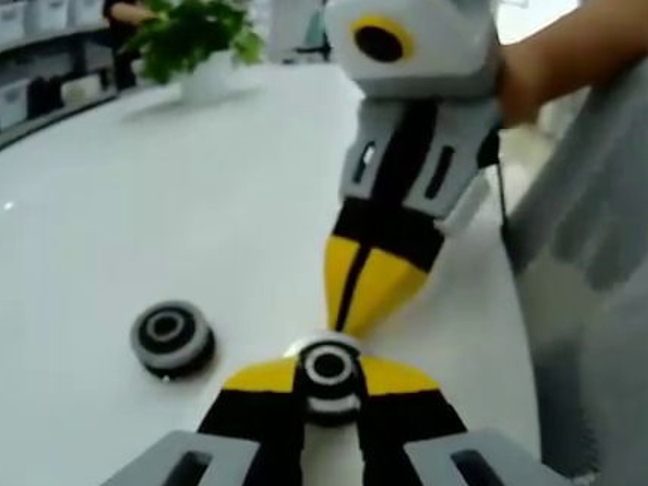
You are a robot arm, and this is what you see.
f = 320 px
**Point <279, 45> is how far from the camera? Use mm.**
around 4337 millimeters

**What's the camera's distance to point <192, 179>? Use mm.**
around 325 millimeters

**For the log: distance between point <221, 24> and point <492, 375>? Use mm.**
around 767 millimeters

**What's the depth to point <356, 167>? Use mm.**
around 166 millimeters

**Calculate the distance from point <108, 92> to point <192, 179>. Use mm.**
around 2340 millimeters

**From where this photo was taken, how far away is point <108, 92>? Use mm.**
around 1810 millimeters

